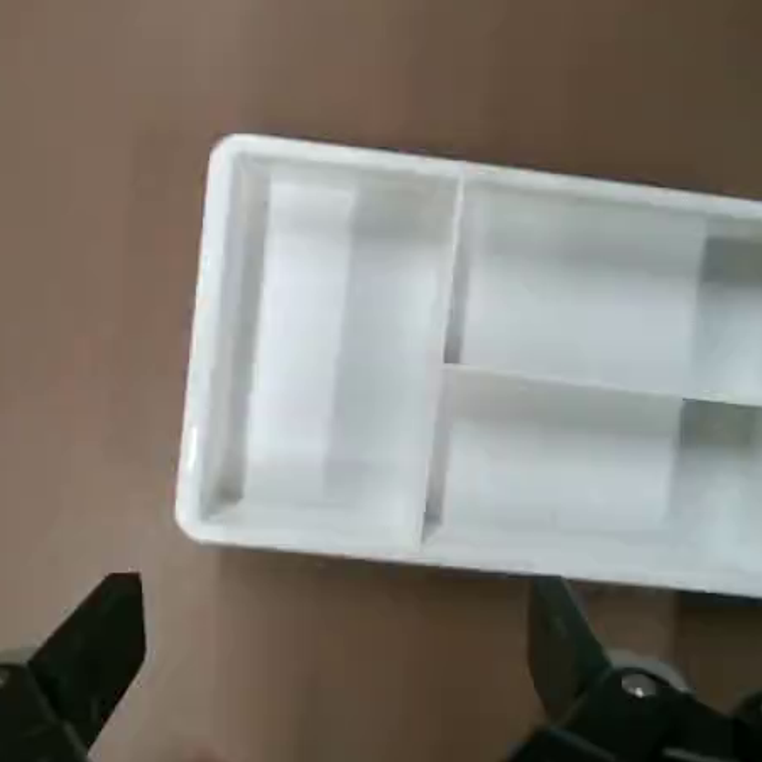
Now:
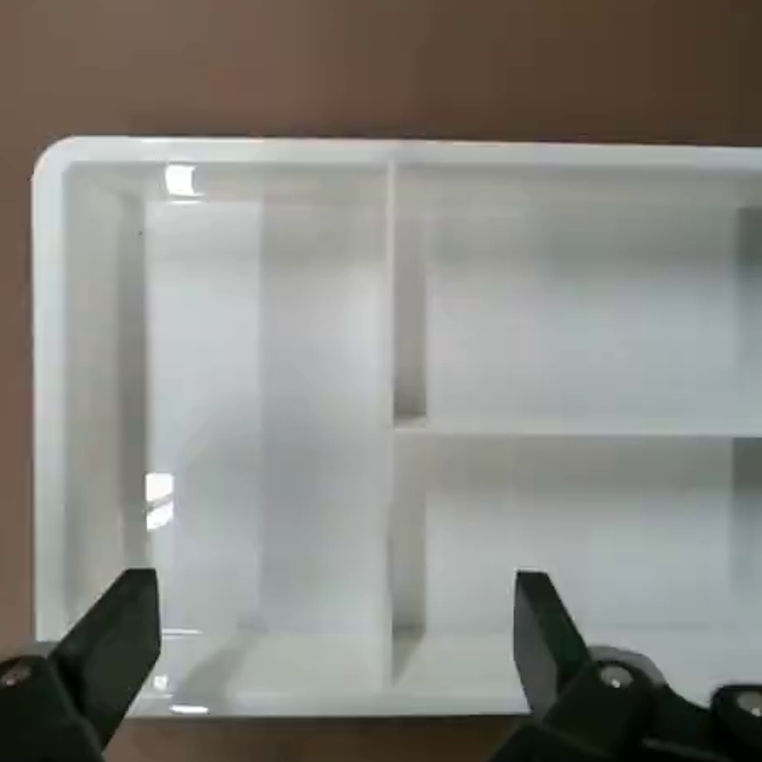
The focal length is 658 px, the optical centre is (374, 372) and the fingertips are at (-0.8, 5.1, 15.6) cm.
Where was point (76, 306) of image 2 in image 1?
[226, 254]
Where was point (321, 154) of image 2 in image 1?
[412, 166]
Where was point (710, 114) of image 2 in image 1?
[696, 165]
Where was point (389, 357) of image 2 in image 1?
[444, 315]
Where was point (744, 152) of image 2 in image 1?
[712, 199]
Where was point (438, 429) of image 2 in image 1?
[473, 369]
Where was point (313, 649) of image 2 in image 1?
[358, 520]
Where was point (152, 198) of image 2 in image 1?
[276, 179]
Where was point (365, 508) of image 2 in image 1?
[411, 423]
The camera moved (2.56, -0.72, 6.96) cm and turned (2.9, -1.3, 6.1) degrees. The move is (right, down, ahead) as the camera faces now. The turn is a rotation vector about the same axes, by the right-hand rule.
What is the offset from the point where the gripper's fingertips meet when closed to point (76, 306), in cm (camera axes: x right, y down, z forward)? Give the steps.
Same point in image 1: (226, 254)
Lens distortion: small
Without the rotation = (226, 254) rotated by (-2.9, 1.3, -6.1) degrees = (233, 304)
Disparity in x = 233 - 76 = 157 px
Pixels from centre = 233 - 374 = -141 px
Depth = (focal length * move right - pixels from centre * move ahead) / disparity = (658 * 2.56 - (-141) * 6.96) / 157 = (1684.48 - (-981.36)) / 157 = 2665.84 / 157 = 17.0 cm
Right of the camera = (x - centre x) * depth / focal length = (76 - 374) * 17.0 / 658 = -7.7 cm
Down from the camera = (y - centre y) * depth / focal length = (306 - 372) * 17.0 / 658 = -1.7 cm
From the fingertips = (right, down, depth) - fingertips = (-7.7, -1.7, 17.0) - (-0.8, 5.1, 15.6) = (-6.9, -6.8, 1.4) cm
Between the fingers? no
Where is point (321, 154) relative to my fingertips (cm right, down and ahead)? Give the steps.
Same point in image 1: (412, 166)
Lens distortion: small
Without the rotation = (412, 166) rotated by (-2.9, 1.3, -6.1) degrees = (406, 198)
Disparity in x = 406 - 321 = 85 px
Pixels from centre = 406 - 374 = 32 px
Depth = (focal length * move right - pixels from centre * move ahead) / disparity = (658 * 2.56 - 32 * 6.96) / 85 = (1684.48 - 222.72) / 85 = 1461.76 / 85 = 17.2 cm
Right of the camera = (x - centre x) * depth / focal length = (321 - 374) * 17.2 / 658 = -1.4 cm
Down from the camera = (y - centre y) * depth / focal length = (154 - 372) * 17.2 / 658 = -5.7 cm
From the fingertips = (right, down, depth) - fingertips = (-1.4, -5.7, 17.2) - (-0.8, 5.1, 15.6) = (-0.6, -10.8, 1.6) cm
Between the fingers? no
